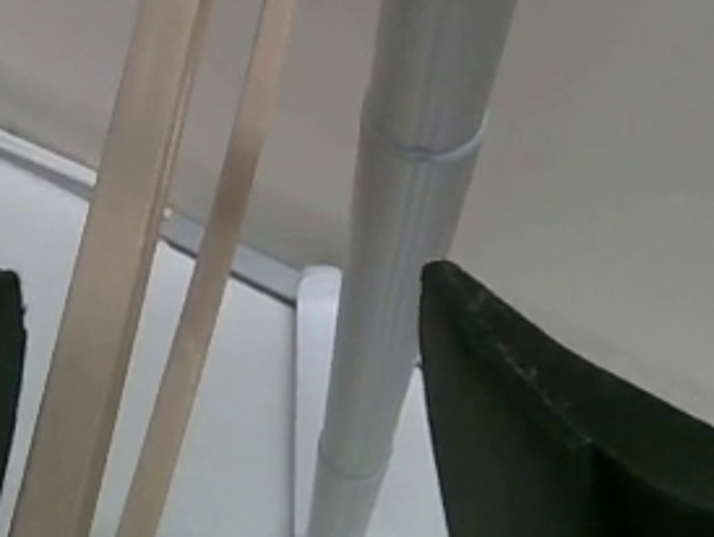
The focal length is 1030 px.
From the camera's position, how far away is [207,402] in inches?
24.05

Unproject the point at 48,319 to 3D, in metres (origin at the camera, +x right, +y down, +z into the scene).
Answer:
(-0.190, 0.031, 0.626)

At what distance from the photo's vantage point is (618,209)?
1.610 feet

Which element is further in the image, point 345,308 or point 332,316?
point 332,316

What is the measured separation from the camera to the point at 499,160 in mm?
500

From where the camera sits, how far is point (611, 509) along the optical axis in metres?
0.074

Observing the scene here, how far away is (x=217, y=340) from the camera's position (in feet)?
2.070

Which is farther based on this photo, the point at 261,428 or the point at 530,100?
the point at 261,428

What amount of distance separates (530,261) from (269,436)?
0.593 feet

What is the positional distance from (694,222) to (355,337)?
0.896 ft

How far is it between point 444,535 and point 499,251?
6.35 inches

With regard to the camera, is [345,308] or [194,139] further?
[194,139]

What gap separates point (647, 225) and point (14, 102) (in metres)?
0.415

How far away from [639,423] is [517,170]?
415 millimetres

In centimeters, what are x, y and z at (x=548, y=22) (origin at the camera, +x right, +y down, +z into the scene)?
(7.7, -10.0, 41.8)

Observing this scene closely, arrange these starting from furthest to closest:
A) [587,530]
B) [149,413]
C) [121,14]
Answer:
[149,413], [121,14], [587,530]

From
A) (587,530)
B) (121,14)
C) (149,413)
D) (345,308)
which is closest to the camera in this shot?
(587,530)

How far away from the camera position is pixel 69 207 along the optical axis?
0.666 m

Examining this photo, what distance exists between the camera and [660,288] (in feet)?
1.719

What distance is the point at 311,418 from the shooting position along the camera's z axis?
0.594m

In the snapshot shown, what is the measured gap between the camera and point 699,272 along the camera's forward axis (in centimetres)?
50.3

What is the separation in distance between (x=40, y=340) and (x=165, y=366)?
0.267 ft

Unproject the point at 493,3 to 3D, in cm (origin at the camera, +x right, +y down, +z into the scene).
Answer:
(2.0, -3.9, 14.9)
